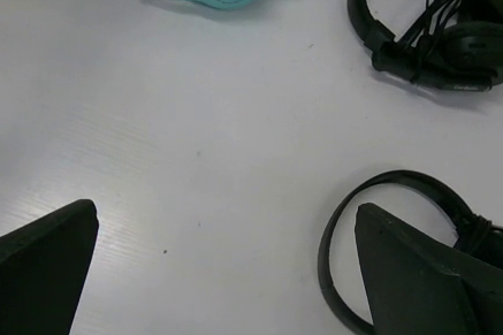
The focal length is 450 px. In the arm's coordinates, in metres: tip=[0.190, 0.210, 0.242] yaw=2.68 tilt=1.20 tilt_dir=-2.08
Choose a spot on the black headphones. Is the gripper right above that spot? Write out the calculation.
Black headphones: at (473, 54)
Going straight down, the gripper lands at: (202, 269)
Offset right in the image ~ 0.238 m
Offset up in the image ~ 0.189 m
Image right, in the arm's axes = (cos(yaw), sin(yaw)) = (cos(2.68), sin(2.68)) = (-0.895, 0.445)
Image up, in the arm's axes = (-sin(yaw), cos(yaw)) = (-0.445, -0.895)
Move = offset right * image right + offset up * image up = 0.238 * (-0.895, 0.445) + 0.189 * (-0.445, -0.895) = (-0.297, -0.063) m
Target = tip + move = (0.190, 0.210) + (-0.297, -0.063) = (-0.107, 0.147) m
Length of the move = sqrt((-0.297)**2 + (-0.063)**2) = 0.304 m
Lined up (within 0.02 m)? 0.304 >= 0.02, so no
